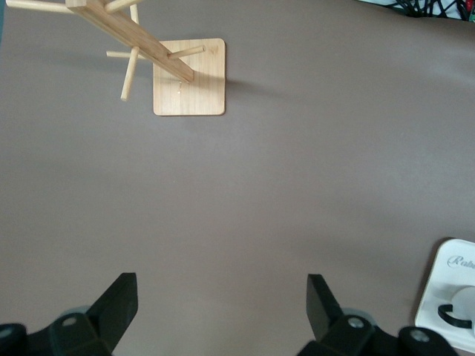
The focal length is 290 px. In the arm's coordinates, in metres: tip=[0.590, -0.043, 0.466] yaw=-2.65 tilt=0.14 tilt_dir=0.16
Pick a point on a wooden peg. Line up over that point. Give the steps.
Wooden peg: at (197, 50)
Going straight down, the gripper lands at: (263, 199)
Offset right in the picture ≈ -0.097 m
Offset up in the picture ≈ 0.266 m
Picture right, in the arm's axes = (cos(yaw), sin(yaw)) = (cos(-2.65), sin(-2.65)) = (-0.882, -0.472)
Picture up, in the arm's axes = (-sin(yaw), cos(yaw)) = (0.472, -0.882)
Move = offset right × picture right + offset up × picture up = -0.097 × (-0.882, -0.472) + 0.266 × (0.472, -0.882) = (0.211, -0.189) m
Target = tip + move = (0.590, -0.043) + (0.211, -0.189) = (0.801, -0.232) m
Length of the move = √(0.211² + (-0.189)²) = 0.283 m
Lined up to begin with (within 0.02 m)? 0.283 ≥ 0.02, so no
